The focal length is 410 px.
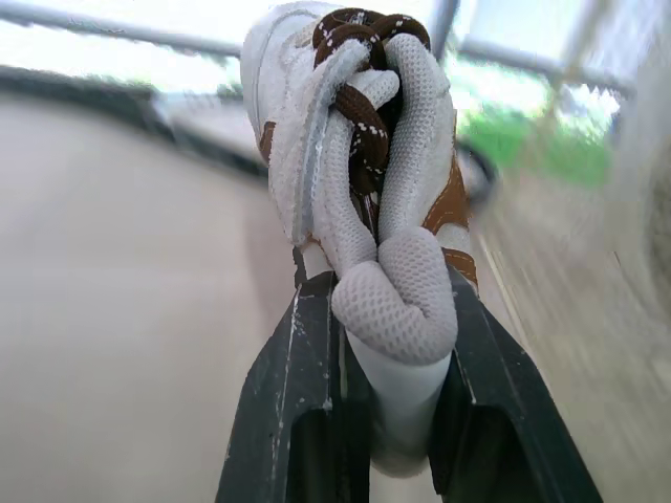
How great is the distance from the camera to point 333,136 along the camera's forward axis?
74 mm

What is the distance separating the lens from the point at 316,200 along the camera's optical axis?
0.246ft

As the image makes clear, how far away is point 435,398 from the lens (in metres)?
0.061

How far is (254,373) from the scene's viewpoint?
6.2 cm

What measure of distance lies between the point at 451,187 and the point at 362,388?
0.047 m

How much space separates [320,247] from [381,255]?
0.047 ft

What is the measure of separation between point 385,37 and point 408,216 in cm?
3.8

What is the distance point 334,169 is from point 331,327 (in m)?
0.027

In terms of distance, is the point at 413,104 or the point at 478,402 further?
the point at 413,104

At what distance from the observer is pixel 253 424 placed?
0.183 feet

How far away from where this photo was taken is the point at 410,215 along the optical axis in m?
0.073

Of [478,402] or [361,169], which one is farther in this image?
[361,169]

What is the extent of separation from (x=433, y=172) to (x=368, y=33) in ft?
0.098

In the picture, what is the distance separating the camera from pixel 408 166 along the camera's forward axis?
7.4cm

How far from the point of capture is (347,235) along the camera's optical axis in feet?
0.232

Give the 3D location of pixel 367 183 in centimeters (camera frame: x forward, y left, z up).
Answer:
(7.6, -0.5, 1.1)

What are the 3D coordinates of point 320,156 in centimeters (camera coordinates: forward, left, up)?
(7.5, 0.3, 1.6)

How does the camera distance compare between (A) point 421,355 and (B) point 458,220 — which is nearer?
(A) point 421,355

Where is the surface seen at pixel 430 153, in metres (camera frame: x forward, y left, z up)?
(0.077, -0.017, 0.017)

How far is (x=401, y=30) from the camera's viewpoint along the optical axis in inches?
3.30
